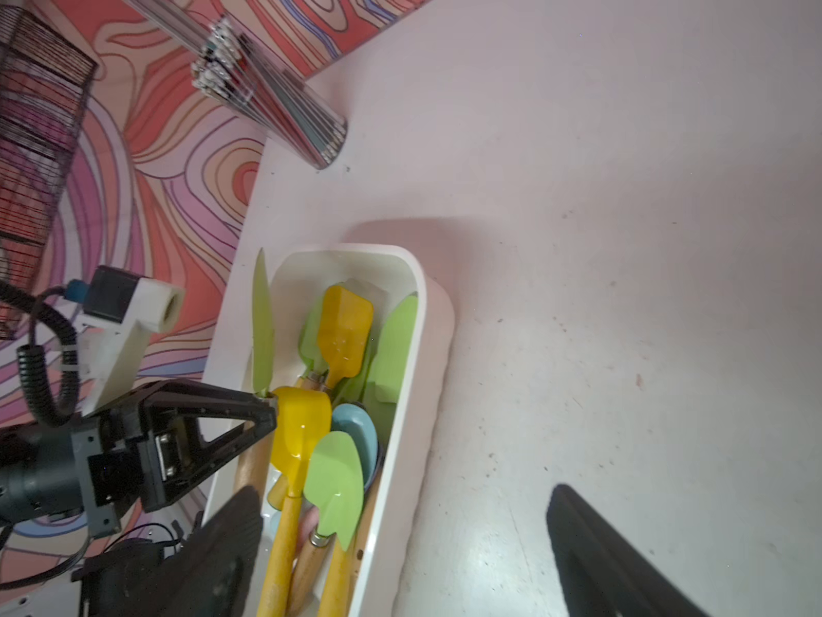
Input: Is the white storage box at pixel <380, 258> on the gripper's line, within 10 millimeters? Reply YES or NO.
Output: NO
Input: How far must I translate sideways so my jaws align with the wooden handle at pixel <281, 556>?
Output: 115 millimeters to the left, approximately.
Input: What is the lateral distance, with direction, from the gripper tips to the shovel at pixel <302, 422>?
Output: 102 millimeters to the left.
Input: vertical gripper-frame offset to the wooden handle at pixel <281, 556>?
Output: 249 millimeters down.
Input: How far ahead along the tool axis is the wooden handle at pixel <281, 556> from the TCP?
Output: Looks like 129 millimeters.
Input: How much reach is still needed along the approach axis to get level with the white storage box at pixel <380, 258>?
Output: 227 millimeters more.
Input: In the approach direction, what's the distance between the fingertips and the shovel at pixel <302, 422>?
Output: 194 millimeters along the approach axis.
